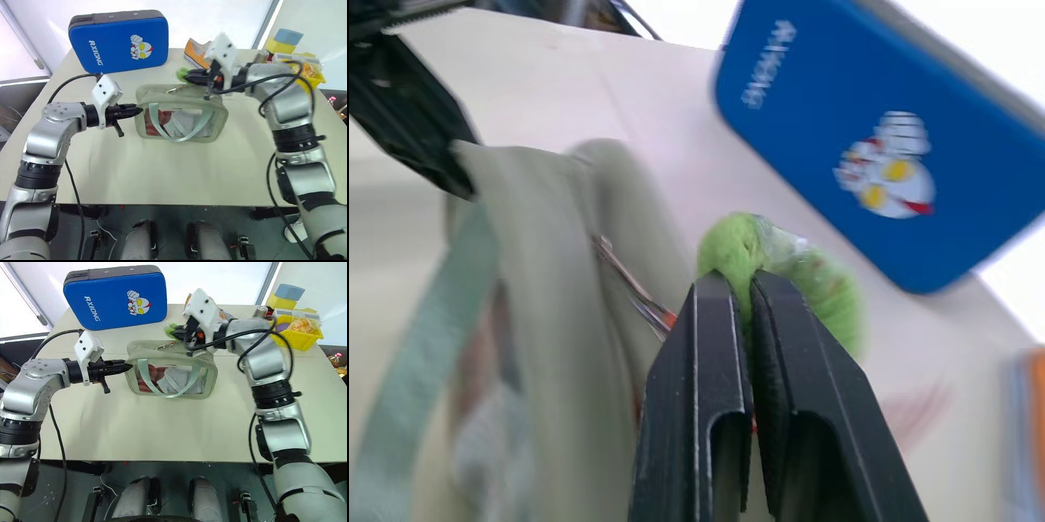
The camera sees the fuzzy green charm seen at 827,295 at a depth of 11 centimeters.
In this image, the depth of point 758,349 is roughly 7 centimeters.
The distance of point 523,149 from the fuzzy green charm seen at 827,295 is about 12 centimeters.
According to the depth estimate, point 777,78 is 45 centimeters from the camera.
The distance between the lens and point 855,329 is 11 centimeters.
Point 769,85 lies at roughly 46 centimeters from the camera.
